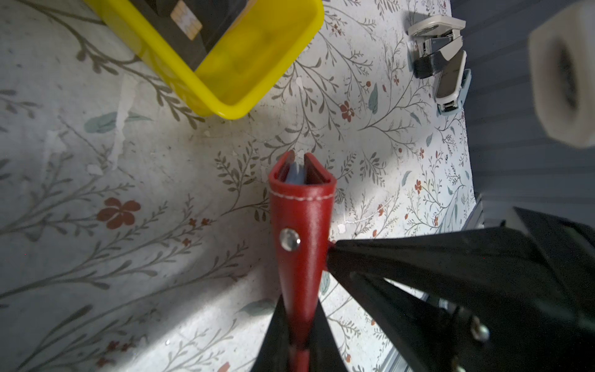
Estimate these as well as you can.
Horizontal alignment with the credit cards at pixel (189, 22) requires moving which way, left or right?
1) left
2) right
1
Relative to where the hand is now, is the yellow tray at pixel (264, 81) left or right?
1) left
2) right
1
how far till the fingertips are even with the credit cards at pixel (189, 22)
1) 3.1 cm
2) 1.4 cm
3) 2.1 cm
4) 4.6 cm
4
How much approach distance remains between the fingertips and the yellow tray at pixel (264, 81)?
1) 8.0 cm
2) 2.3 cm
3) 4.3 cm
4) 1.2 cm
3
